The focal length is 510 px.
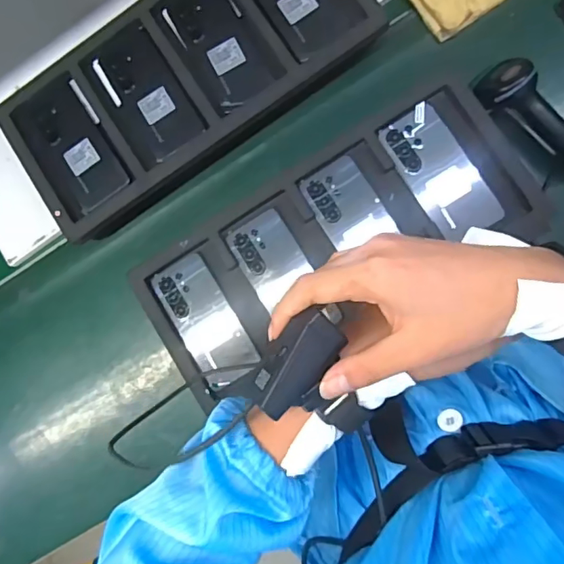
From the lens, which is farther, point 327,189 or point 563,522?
point 327,189

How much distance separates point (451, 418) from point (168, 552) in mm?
249

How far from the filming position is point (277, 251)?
65.3 cm

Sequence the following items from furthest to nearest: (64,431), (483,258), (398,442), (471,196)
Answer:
(64,431) → (471,196) → (398,442) → (483,258)

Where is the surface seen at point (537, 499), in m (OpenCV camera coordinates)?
(0.159, 0.136, 0.338)

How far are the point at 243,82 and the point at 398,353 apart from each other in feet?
1.51

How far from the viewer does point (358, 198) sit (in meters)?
0.65

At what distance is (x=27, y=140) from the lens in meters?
0.66

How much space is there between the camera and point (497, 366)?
471 mm

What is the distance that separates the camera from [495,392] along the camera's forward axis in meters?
0.46

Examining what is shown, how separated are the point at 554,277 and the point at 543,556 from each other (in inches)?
5.87

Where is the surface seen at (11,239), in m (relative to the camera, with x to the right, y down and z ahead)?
(-0.415, -0.065, 0.752)

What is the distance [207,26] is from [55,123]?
24.1 cm

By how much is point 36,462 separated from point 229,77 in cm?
63.2

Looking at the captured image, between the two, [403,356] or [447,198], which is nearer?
[403,356]

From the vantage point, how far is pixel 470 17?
27.81 inches

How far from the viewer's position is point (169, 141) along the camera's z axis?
25.65 inches

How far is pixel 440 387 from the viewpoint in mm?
470

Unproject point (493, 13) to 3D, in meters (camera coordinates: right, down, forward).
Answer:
(0.287, -0.367, 0.708)

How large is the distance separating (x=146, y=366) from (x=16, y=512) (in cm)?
31.2

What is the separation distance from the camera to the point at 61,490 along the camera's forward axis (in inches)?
30.62

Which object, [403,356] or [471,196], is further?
[471,196]

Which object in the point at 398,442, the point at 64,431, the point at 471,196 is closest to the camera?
the point at 398,442
